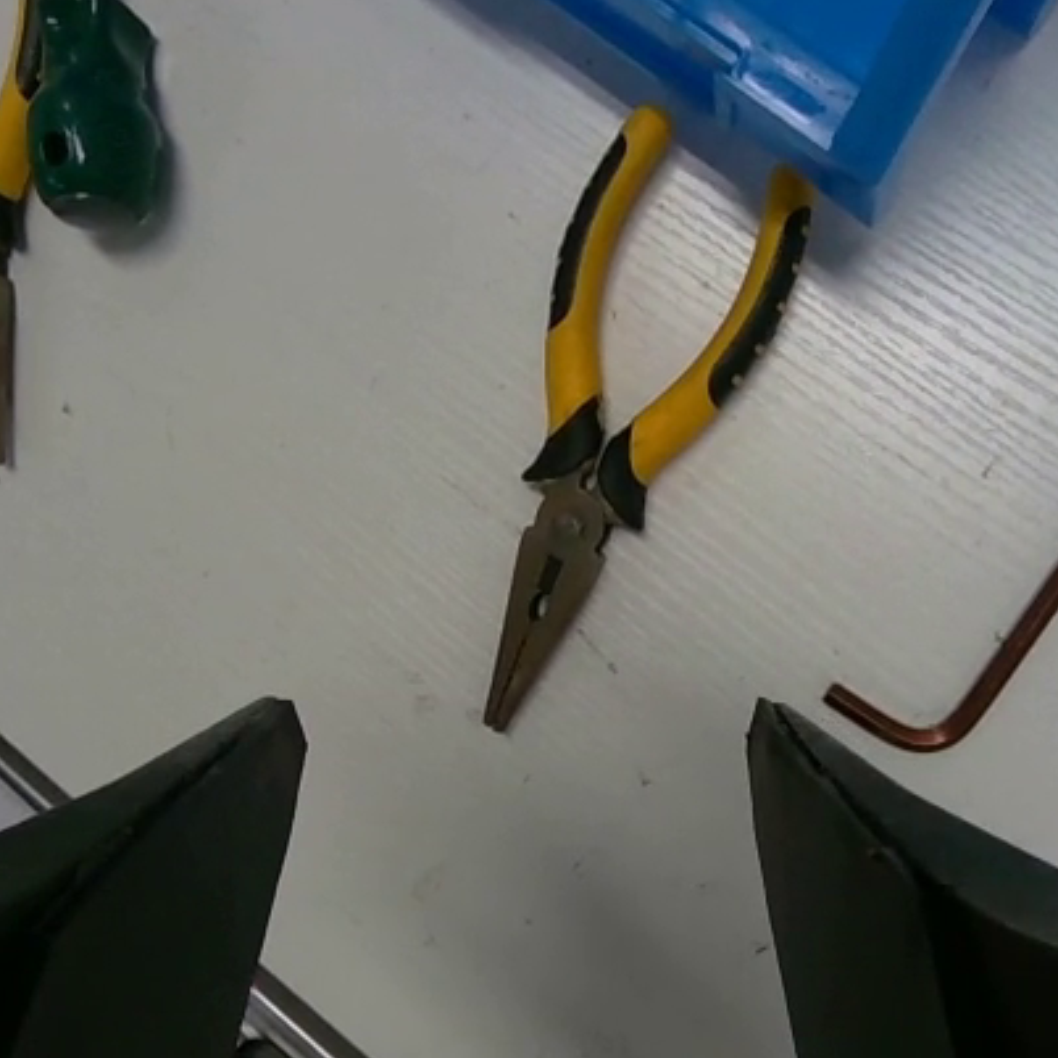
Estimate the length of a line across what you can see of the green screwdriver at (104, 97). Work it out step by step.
Physical span ≈ 3.0 cm
Opposite edges: (35, 97), (153, 97)
Span in the image = 153 - 35 = 118 px
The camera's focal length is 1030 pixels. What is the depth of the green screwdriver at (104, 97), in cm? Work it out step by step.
Depth = focal length · physical span / span in the image = 1030 · 3.0 / 118 = 26.2 cm
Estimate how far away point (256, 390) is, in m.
0.30
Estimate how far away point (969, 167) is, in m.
0.25
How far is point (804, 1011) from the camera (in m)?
0.12
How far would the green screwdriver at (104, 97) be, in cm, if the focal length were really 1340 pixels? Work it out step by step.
Depth = focal length · physical span / span in the image = 1340 · 3.0 / 118 = 34.1 cm
